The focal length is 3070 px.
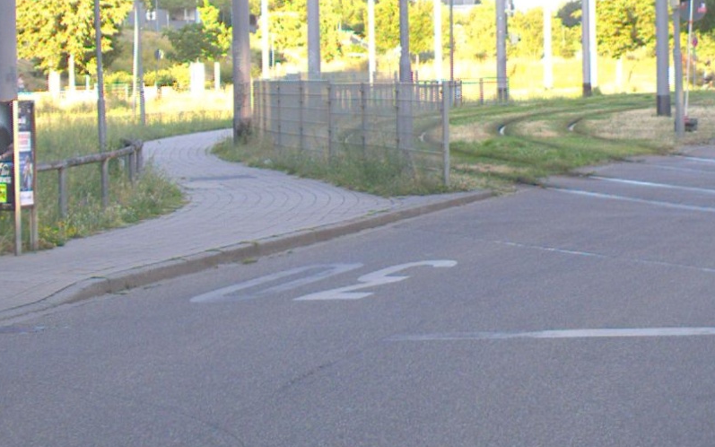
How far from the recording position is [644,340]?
60.1 ft

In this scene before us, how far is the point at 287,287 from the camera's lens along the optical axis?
23965 mm

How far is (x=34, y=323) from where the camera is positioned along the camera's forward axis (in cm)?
2121

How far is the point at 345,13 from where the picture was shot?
75060 mm

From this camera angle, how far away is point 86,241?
27.3 meters

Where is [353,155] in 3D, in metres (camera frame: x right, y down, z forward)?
(-0.06, -0.97, 44.20)

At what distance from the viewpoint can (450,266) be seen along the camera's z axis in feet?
86.0

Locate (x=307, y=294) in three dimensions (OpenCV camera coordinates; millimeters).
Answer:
(-383, 539, 23563)

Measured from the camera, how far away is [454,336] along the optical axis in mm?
19196

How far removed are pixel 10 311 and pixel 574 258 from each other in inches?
269

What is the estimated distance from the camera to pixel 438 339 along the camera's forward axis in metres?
18.9

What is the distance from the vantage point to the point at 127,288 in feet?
75.2

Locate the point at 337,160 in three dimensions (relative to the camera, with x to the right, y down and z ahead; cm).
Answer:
(-28, -91, 4486)
